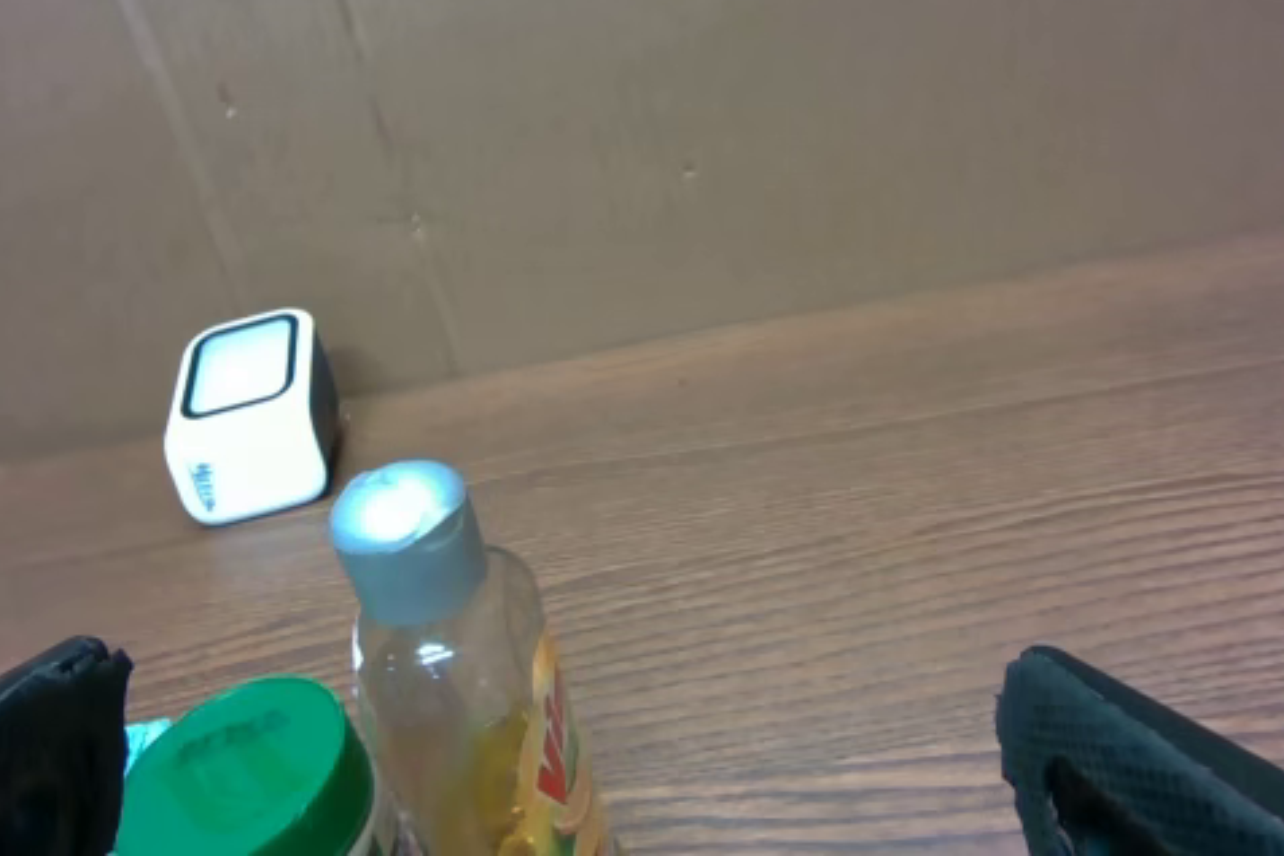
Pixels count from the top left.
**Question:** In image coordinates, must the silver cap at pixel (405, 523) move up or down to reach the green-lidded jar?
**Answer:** down

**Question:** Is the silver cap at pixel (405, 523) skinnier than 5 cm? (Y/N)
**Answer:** Y

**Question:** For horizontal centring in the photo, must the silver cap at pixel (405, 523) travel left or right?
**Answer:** right

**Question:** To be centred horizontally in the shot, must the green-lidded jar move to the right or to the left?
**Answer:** right

